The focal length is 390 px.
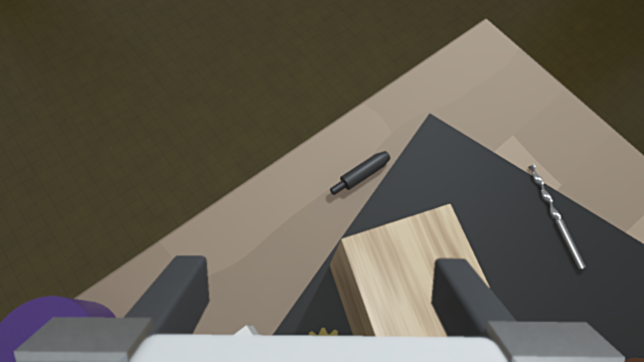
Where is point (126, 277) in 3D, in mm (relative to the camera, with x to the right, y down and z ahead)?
(-119, 58, 234)

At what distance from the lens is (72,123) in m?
1.251

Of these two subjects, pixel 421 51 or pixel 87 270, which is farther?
pixel 421 51

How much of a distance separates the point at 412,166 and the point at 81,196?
1.196 m

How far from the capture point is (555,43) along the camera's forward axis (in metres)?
1.477

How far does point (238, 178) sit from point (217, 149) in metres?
0.125

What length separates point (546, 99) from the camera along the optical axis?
0.297 m

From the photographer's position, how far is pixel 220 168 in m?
1.221

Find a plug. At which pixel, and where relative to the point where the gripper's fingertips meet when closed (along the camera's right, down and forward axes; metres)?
[361, 172], offset (0.027, -0.034, 0.143)

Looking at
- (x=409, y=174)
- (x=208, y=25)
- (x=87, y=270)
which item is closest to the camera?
(x=409, y=174)

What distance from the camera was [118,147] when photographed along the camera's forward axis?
4.032ft

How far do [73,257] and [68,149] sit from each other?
35.3 centimetres

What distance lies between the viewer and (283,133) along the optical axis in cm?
127.8

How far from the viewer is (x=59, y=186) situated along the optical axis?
1.173 m

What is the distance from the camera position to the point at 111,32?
138.8 centimetres

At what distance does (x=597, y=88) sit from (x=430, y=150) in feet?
4.920

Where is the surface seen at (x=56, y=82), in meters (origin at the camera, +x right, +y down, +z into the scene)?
(-0.895, -0.331, 1.302)

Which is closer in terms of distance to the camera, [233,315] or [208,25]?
[233,315]
